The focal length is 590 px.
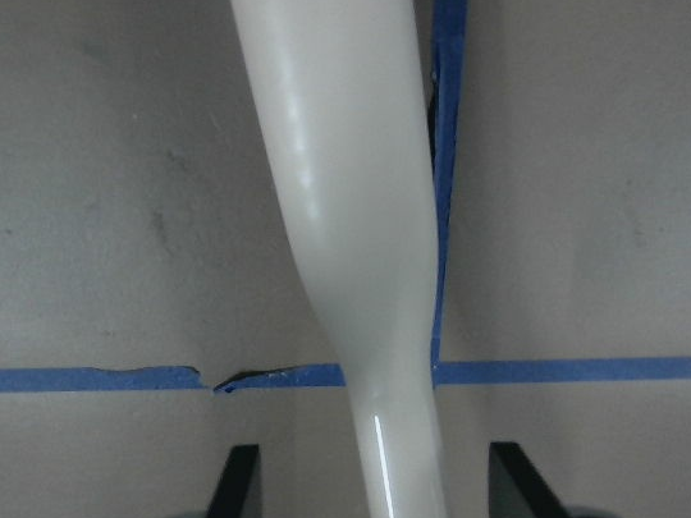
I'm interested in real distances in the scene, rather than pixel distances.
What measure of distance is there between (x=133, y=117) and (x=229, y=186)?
36 mm

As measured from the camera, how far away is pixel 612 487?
9.87 inches

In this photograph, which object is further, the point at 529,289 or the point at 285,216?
the point at 529,289

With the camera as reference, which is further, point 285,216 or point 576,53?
point 576,53

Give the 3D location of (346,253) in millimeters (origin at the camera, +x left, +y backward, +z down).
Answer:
(0, -149, -1)

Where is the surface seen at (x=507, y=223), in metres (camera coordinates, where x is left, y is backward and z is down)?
(-0.055, -0.203, -0.012)

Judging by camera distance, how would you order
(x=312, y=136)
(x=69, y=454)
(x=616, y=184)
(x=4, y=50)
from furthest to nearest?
(x=69, y=454) → (x=616, y=184) → (x=4, y=50) → (x=312, y=136)

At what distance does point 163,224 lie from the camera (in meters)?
0.196

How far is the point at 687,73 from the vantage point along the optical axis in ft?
0.616

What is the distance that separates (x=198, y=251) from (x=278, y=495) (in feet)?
0.361

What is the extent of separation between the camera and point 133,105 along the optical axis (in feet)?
0.595

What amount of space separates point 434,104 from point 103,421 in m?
0.167

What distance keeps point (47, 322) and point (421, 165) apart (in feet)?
0.475

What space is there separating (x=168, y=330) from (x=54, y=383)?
0.159 ft

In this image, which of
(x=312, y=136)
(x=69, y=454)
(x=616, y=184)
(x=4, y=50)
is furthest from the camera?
(x=69, y=454)

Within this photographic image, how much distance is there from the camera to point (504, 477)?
14.0 centimetres

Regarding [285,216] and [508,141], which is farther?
[508,141]

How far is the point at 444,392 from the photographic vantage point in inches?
8.96

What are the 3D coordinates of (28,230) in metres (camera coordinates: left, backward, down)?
(0.105, -0.194, -0.009)

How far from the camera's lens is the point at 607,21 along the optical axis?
18.0cm

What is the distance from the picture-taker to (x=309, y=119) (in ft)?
0.449

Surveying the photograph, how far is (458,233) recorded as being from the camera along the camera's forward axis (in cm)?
20.4

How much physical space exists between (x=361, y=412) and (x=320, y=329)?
56 mm
